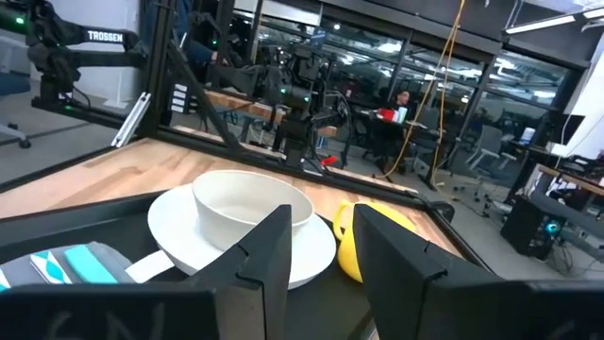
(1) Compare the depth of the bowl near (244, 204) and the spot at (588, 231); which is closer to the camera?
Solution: The bowl near (244, 204) is closer to the camera.
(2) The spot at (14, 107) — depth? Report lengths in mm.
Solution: Looks like 3318 mm.
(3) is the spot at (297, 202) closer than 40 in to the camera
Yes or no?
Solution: yes
